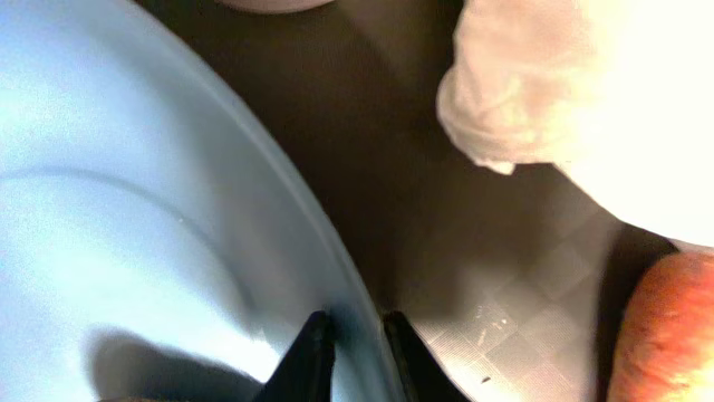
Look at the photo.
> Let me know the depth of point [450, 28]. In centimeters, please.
8.5 centimeters
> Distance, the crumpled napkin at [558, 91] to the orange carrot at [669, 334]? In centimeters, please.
5.8 centimeters
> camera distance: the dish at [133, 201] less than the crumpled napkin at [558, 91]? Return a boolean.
False
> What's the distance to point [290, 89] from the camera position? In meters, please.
0.091 meters
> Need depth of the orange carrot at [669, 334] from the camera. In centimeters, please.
7.6 centimeters
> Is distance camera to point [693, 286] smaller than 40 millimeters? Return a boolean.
False
